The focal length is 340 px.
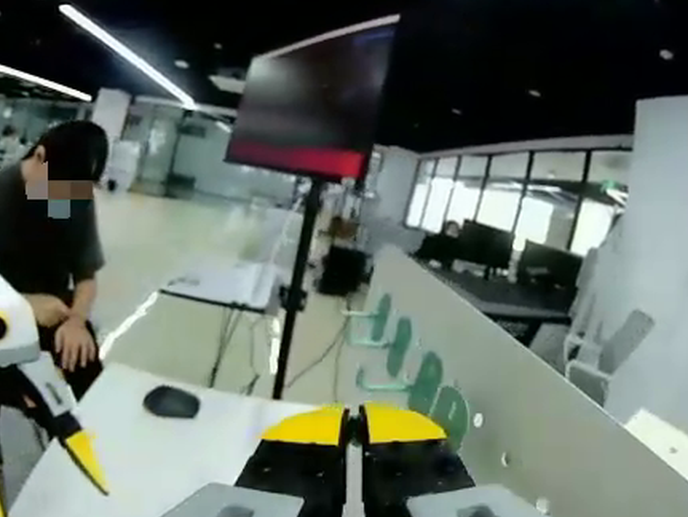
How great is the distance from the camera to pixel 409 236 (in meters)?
4.876

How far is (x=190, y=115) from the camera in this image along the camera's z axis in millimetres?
4961

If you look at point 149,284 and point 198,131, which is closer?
point 149,284

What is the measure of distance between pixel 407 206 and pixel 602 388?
395.0 cm

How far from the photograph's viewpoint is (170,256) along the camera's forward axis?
146.69 inches

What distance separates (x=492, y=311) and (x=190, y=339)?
84.51 inches

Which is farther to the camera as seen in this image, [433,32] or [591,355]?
[433,32]

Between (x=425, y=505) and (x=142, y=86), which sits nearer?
(x=425, y=505)

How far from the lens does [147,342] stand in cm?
212.7

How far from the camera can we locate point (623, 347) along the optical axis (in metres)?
1.524

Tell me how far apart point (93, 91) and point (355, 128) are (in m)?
6.849

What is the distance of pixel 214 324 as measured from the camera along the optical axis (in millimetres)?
2685

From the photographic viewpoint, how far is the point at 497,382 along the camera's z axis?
0.397 feet

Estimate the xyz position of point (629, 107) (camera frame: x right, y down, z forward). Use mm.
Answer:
(2573, -1339, 2001)

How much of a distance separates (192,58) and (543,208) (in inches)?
198.42

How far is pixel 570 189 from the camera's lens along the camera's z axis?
3243mm

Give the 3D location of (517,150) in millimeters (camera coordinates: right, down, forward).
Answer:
(2431, -1496, 4121)
